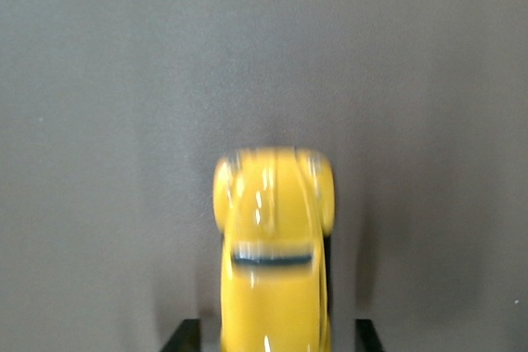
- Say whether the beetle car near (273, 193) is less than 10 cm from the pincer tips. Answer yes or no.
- Yes.
